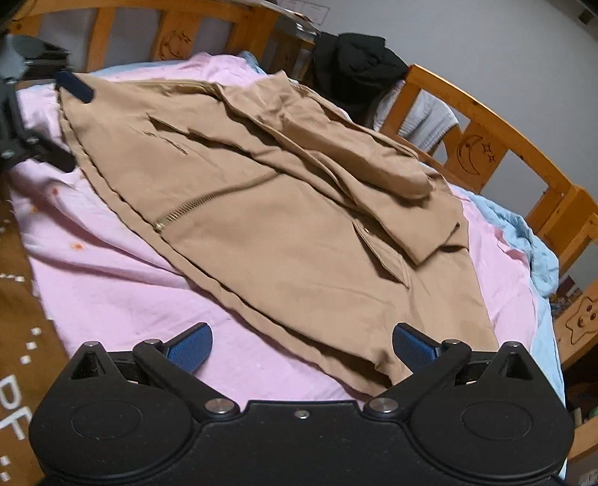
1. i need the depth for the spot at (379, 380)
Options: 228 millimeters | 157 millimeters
157 millimeters
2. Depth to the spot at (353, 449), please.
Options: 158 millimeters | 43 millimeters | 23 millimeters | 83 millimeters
43 millimeters
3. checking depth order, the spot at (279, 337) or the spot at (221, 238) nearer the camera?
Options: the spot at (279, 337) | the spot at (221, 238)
the spot at (279, 337)
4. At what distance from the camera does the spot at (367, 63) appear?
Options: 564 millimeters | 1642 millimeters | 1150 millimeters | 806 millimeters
806 millimeters
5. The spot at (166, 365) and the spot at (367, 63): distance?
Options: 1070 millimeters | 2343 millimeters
1070 millimeters
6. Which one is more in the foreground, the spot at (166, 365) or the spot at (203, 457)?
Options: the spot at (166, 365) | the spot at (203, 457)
the spot at (203, 457)
